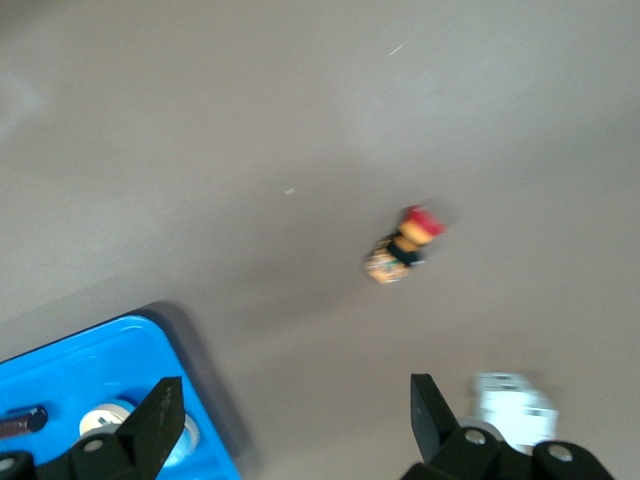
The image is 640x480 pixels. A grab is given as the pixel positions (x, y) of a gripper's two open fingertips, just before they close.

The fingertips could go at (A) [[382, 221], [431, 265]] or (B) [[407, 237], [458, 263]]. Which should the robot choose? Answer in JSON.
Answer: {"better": "A", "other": "finger_hits_object"}

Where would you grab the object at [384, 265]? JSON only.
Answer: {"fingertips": [[381, 228], [427, 263]]}

